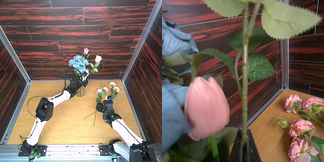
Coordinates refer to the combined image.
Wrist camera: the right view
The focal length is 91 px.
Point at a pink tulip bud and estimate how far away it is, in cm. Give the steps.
Pixel: (206, 108)
Endpoints: (201, 77), (210, 135)
Size in the image = sqrt((210 - 201)^2 + (135 - 77)^2) = 59 px
True size ≈ 4.0 cm
Distance from the camera = focal length * true size / size in the image = 91 * 4.0 / 59 = 6.2 cm
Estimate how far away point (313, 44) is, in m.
0.396
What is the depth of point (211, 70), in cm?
26.4
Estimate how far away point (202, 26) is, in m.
0.229
